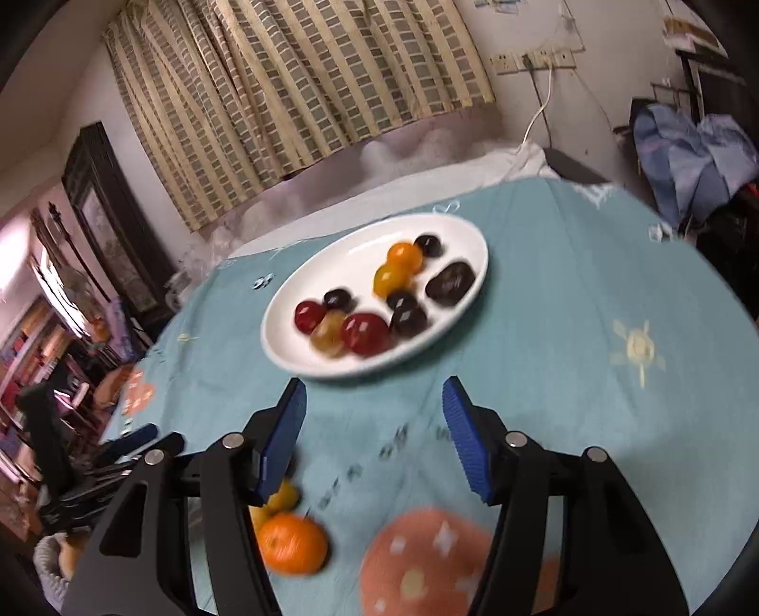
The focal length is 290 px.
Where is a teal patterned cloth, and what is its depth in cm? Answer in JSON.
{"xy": [607, 336], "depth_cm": 14.3}
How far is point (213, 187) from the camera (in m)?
1.06
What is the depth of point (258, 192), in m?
1.01
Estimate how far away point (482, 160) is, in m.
0.51
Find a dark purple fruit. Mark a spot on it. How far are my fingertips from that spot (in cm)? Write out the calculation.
Where the fingertips would meet: pixel (378, 389), depth ~ 12.9 cm
Dark purple fruit: pixel (446, 289), depth ~ 23.8 cm
Ahead = object depth - fingertip depth = 23.8 - 12.9 = 10.9 cm
Right of the fingertips ~ 5.8 cm
Down from the fingertips ~ -5.3 cm
Straight-line distance = sqrt(ahead**2 + right**2 + down**2) = sqrt(10.9**2 + 5.8**2 + (-5.3)**2) = 13.4 cm
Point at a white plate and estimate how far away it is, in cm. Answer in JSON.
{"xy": [349, 264], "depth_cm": 38.8}
